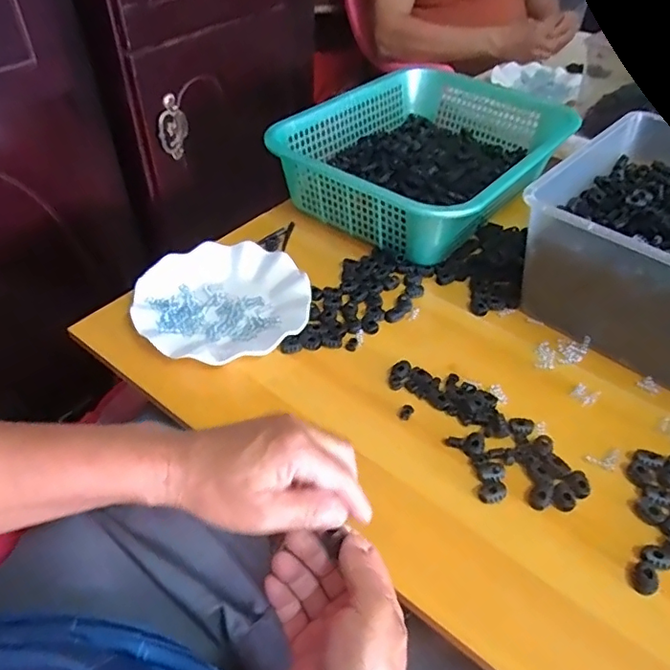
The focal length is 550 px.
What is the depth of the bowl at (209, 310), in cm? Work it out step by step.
Endpoints: (131, 301), (311, 300)
Real span ≈ 19.6 cm
Span in the image = √((311 − 131)² + (301 − 300)²) = 180 px
Depth = focal length × real span / span in the image = 550 × 19.6 / 180 = 59.9 cm
